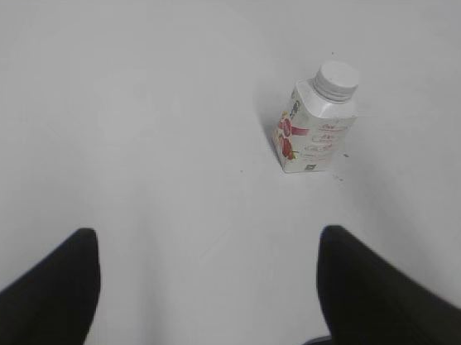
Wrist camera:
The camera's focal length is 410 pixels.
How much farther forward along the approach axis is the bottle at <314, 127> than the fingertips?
The bottle at <314, 127>: 25.3 cm.
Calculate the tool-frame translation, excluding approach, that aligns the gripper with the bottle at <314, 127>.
Move 10.1 cm to the right and 5.0 cm down.
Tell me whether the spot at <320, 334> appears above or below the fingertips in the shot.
The spot at <320, 334> appears below the fingertips in the shot.
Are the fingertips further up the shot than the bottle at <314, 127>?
No.
